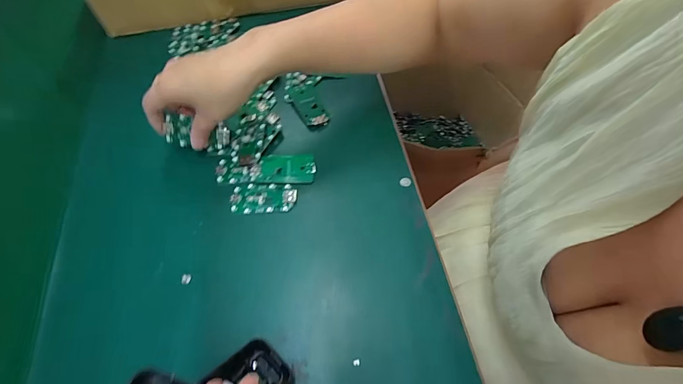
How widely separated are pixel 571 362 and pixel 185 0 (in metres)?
0.539

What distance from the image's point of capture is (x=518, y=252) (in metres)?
0.217

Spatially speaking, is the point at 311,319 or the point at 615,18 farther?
the point at 311,319

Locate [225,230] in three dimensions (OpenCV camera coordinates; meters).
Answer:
(-0.110, 0.036, 0.340)

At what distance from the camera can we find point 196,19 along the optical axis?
19.38 inches

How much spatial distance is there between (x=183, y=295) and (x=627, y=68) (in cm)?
33.5

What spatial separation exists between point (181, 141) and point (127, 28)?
0.231 m

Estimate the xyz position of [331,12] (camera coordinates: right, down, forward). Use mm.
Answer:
(-9, -159, 319)

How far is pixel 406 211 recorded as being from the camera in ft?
1.126

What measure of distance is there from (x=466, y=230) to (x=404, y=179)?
0.077 meters

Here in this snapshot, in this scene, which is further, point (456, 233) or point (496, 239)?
point (456, 233)

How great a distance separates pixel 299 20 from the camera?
0.316 meters

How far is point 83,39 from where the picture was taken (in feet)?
1.680

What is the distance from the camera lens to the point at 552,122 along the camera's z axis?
0.214 m

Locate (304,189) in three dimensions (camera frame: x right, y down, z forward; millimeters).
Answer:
(-36, -3, 359)

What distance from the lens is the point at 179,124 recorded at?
36.9 centimetres

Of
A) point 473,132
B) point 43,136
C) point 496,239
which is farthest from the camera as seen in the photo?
point 473,132

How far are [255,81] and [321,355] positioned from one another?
23.3cm

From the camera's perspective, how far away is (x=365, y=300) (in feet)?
1.002

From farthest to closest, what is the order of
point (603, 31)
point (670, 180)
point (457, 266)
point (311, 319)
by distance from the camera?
1. point (457, 266)
2. point (311, 319)
3. point (603, 31)
4. point (670, 180)

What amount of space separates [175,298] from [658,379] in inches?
12.49

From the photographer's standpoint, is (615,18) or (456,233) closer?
(615,18)

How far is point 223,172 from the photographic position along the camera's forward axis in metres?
0.373
